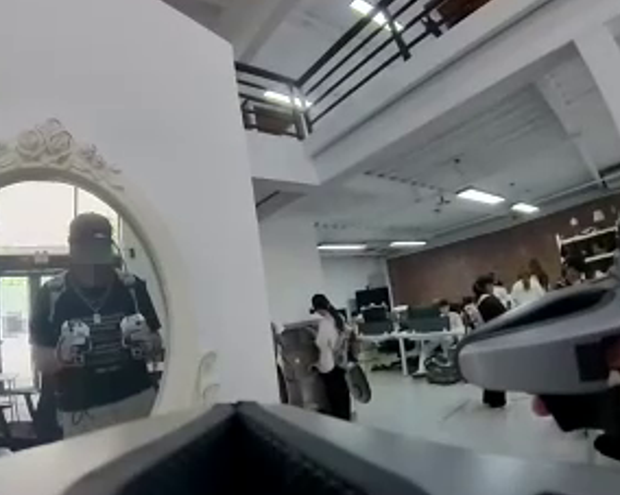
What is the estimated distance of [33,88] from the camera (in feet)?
1.493

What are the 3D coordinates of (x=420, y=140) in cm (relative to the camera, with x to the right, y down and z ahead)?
(98.1, -92.3, 283.8)

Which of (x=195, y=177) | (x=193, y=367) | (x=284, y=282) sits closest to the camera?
(x=193, y=367)

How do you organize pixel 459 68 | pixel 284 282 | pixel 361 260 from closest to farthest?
pixel 459 68 < pixel 284 282 < pixel 361 260

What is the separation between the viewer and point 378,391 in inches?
189.48

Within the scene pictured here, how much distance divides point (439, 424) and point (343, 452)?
13.120 ft

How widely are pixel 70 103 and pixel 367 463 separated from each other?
0.728m

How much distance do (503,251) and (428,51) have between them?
468.2cm

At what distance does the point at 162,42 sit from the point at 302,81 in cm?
311.4

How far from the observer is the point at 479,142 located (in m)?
3.395

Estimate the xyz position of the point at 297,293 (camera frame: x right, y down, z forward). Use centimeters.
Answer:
(-14.3, 58.3, 417.4)

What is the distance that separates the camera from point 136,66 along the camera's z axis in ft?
2.081

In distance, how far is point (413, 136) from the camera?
2.723 meters

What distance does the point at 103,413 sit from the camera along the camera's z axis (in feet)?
1.507

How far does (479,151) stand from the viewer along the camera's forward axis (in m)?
3.622

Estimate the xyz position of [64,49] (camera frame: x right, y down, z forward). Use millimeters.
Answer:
(-505, -441, 514)

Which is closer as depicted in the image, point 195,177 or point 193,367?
point 193,367

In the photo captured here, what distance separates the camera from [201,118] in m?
0.739

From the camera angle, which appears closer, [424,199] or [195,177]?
[195,177]

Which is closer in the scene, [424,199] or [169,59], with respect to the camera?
[169,59]

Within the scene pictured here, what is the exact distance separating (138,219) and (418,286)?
605.1 centimetres

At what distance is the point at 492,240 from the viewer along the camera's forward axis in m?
5.980

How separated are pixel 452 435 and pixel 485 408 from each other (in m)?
0.835
